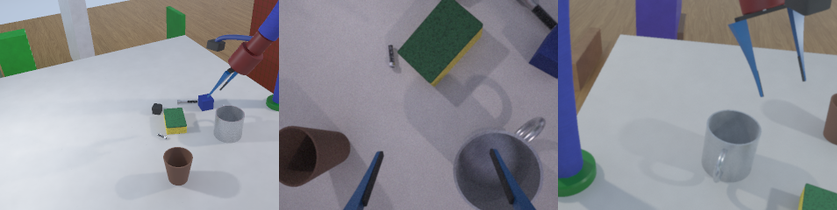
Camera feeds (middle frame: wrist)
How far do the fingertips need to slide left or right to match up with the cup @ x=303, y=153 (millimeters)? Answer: 208 to the left
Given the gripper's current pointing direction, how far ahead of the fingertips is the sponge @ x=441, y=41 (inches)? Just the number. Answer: 7.3
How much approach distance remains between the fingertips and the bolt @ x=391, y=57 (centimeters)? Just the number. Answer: 21.9
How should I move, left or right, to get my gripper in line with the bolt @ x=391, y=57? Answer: left
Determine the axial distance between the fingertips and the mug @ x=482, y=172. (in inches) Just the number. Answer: 4.4
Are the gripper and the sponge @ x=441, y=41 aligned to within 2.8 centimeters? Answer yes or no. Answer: No.
